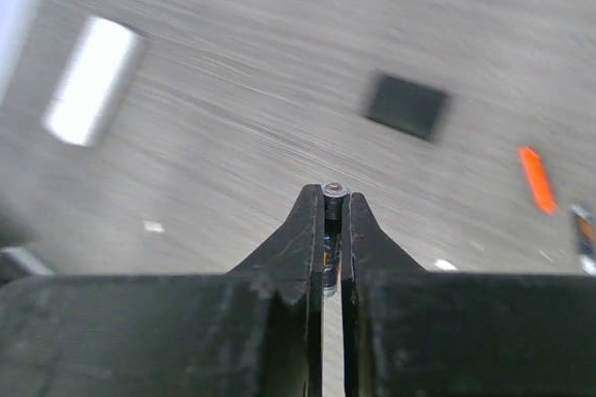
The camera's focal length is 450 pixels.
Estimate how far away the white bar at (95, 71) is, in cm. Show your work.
Real size: about 13.9 cm
Endpoints: (65, 142), (117, 24)
Size in pixels = sqrt((117 - 65)^2 + (142 - 24)^2) = 129 px
Depth = focal length * real size / size in pixels = 450 * 13.9 / 129 = 48.5 cm
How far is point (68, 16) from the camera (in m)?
0.535
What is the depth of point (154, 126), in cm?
45.5
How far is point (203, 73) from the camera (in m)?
0.441
